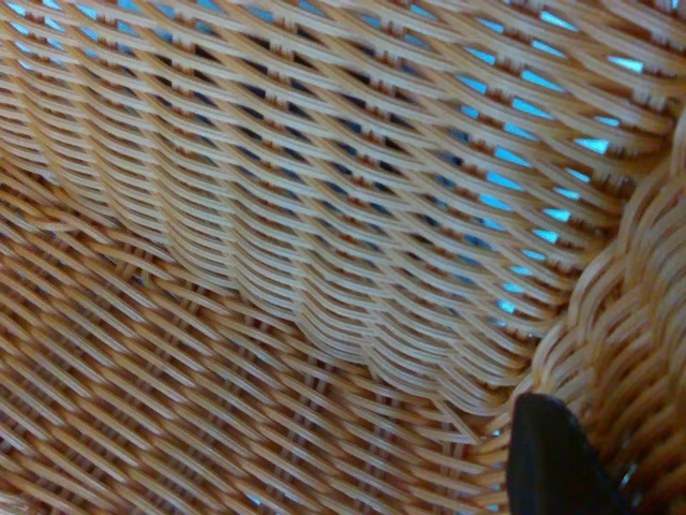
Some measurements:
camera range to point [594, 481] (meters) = 0.096
